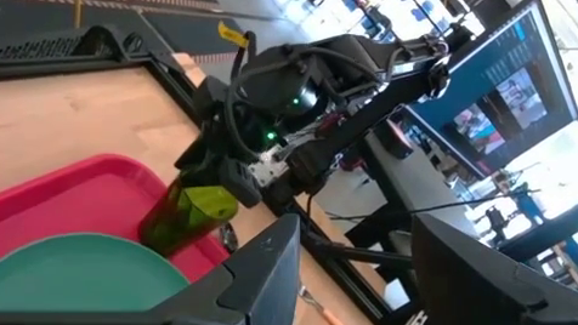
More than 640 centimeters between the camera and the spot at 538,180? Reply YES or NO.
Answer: NO
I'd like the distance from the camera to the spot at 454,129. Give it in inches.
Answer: 46.7 inches
